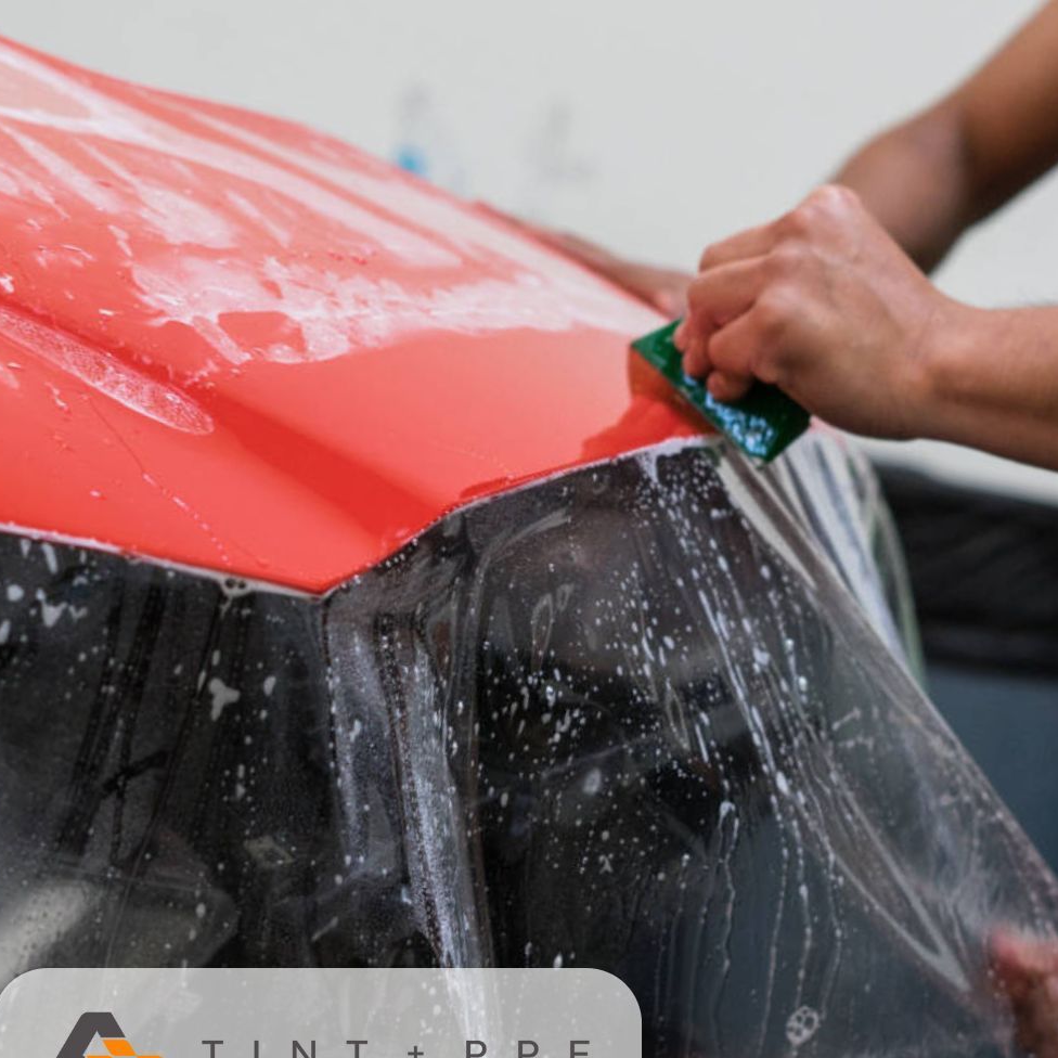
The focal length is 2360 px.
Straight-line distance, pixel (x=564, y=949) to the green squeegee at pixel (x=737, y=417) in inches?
roughly 10.4 inches
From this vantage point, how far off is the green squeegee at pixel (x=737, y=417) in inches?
roughly 39.9 inches
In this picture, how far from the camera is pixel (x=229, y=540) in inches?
roughly 31.4 inches
